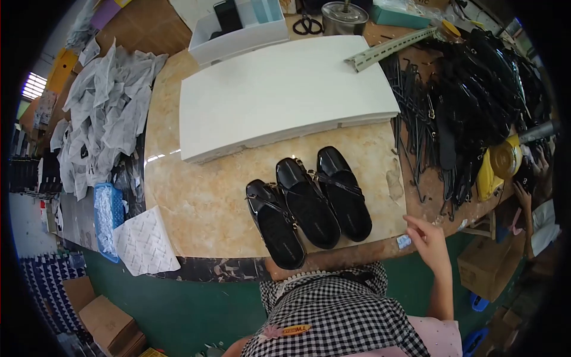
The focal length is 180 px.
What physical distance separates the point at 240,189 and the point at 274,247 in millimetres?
166

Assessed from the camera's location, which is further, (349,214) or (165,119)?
(165,119)

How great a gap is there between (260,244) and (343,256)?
21.2 centimetres

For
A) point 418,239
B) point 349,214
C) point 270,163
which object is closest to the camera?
point 418,239

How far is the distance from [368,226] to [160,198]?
0.591 meters

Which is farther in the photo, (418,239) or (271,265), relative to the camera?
(271,265)

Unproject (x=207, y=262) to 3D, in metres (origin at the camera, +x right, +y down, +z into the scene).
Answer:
(-0.240, 0.233, 0.460)

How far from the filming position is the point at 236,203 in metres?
0.449

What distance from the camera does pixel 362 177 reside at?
421mm

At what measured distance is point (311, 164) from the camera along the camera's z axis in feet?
1.435

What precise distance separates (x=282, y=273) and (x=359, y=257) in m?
0.200

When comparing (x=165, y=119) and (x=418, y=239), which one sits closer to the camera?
(x=418, y=239)

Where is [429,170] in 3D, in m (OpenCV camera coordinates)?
(0.403, -0.036, 0.411)

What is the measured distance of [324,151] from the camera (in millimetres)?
412

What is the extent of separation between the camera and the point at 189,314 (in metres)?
1.013

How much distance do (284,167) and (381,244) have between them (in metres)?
0.322

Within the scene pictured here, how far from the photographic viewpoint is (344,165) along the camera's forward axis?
1.302 feet

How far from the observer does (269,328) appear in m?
0.202

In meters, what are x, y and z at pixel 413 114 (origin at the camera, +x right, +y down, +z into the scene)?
(0.347, -0.193, 0.397)

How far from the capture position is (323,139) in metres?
0.436

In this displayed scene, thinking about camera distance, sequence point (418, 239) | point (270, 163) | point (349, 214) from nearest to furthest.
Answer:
1. point (418, 239)
2. point (349, 214)
3. point (270, 163)

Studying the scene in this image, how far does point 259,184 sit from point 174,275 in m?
0.444

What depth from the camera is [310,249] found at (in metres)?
0.424
